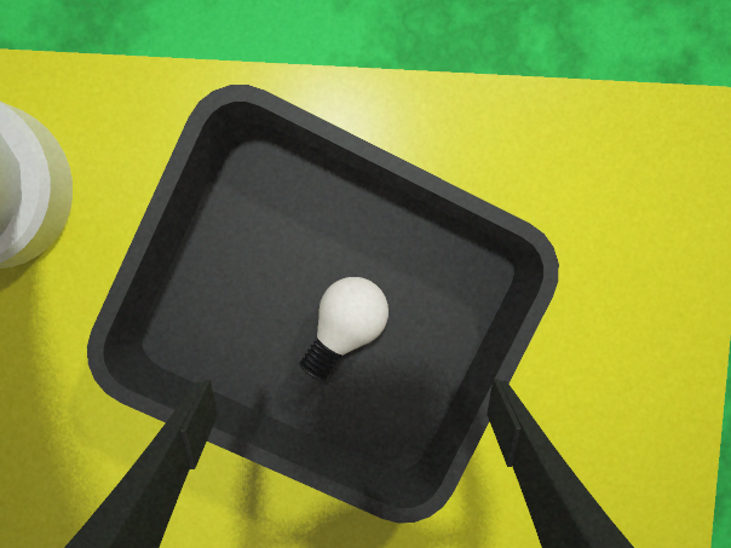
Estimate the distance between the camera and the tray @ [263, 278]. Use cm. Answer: 22.7 centimeters.
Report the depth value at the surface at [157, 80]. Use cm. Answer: 22.1 centimeters.
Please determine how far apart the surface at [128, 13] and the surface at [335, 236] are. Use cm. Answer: 16.2 centimeters.
